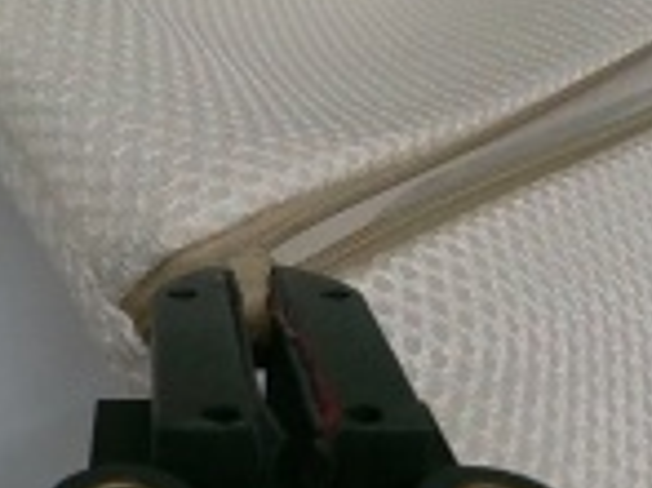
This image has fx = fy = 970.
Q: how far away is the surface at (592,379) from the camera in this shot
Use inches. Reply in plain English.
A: From the lens, the surface at (592,379) is about 7.3 in away.
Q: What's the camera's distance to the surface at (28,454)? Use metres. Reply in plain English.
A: From where the picture was taken, the surface at (28,454) is about 0.175 m away.
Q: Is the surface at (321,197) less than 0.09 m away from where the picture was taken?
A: no
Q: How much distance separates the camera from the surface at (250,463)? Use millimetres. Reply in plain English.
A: From the lens, the surface at (250,463) is about 79 mm away.
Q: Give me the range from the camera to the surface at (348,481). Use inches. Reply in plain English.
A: Looking through the camera, the surface at (348,481) is about 3.1 in away.
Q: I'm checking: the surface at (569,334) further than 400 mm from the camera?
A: no
